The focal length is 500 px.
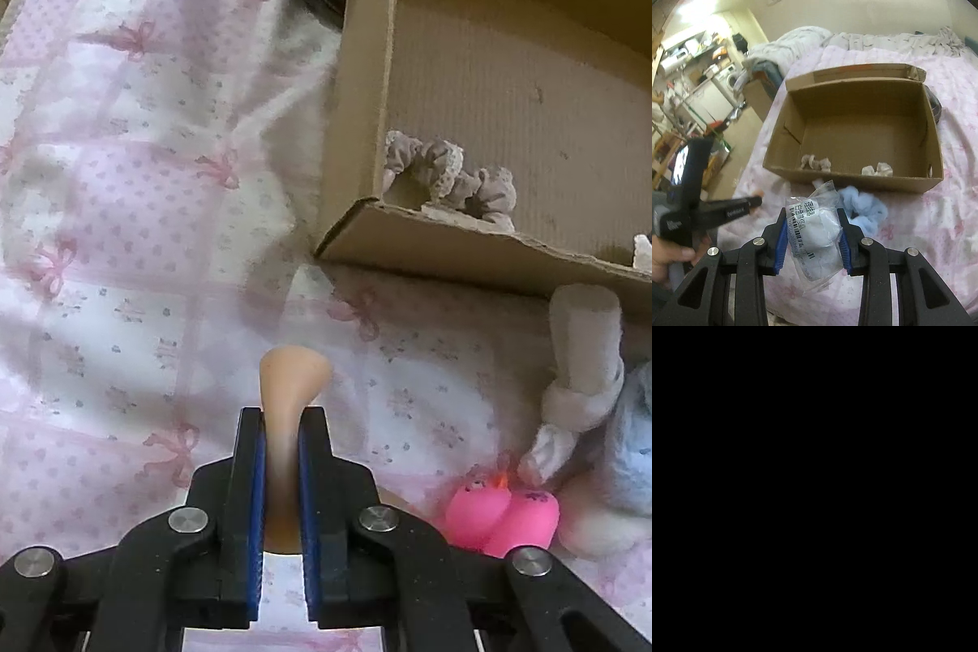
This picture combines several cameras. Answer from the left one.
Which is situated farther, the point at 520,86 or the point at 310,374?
the point at 520,86

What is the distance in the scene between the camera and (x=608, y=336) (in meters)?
0.154

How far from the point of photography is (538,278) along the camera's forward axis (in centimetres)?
16.4

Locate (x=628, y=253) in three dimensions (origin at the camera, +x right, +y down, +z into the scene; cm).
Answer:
(16.5, -3.6, 23.3)

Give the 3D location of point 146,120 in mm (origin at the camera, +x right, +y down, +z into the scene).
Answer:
(-81, -94, 204)

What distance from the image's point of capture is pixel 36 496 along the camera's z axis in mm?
152

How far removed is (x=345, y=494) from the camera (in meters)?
0.089

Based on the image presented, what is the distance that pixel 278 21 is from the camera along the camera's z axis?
0.236 meters

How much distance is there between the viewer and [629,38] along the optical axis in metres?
0.234

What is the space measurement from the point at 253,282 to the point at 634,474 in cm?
16.4

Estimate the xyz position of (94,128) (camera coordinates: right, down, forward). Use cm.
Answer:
(-10.3, -8.8, 19.5)

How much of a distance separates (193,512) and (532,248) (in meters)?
0.102

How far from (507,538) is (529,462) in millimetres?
35

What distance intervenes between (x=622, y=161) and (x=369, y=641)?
267mm

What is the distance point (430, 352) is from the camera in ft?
0.643

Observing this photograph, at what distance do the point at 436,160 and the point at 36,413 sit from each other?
193 mm

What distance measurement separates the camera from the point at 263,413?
0.116 meters

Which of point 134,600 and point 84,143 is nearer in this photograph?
point 134,600

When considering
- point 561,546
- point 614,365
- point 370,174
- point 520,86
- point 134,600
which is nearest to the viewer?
point 134,600

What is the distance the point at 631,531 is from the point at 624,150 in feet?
0.664

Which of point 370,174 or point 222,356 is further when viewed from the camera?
point 222,356

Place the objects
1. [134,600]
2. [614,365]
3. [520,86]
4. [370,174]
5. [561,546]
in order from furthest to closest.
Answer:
[520,86]
[561,546]
[614,365]
[370,174]
[134,600]

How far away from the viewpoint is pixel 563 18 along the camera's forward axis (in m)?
0.236
